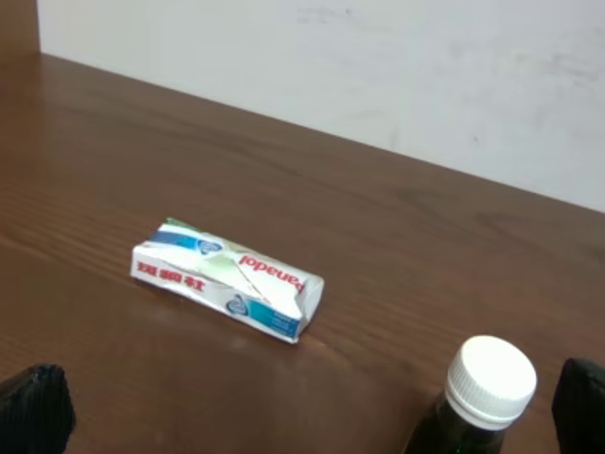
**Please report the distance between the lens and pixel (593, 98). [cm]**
about 51.7 centimetres

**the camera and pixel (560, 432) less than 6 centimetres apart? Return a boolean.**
false

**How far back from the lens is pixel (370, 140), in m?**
about 0.607 metres

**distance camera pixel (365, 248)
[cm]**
about 43.7 centimetres

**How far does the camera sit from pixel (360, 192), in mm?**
about 518 millimetres

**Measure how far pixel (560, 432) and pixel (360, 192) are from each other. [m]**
about 0.440 metres

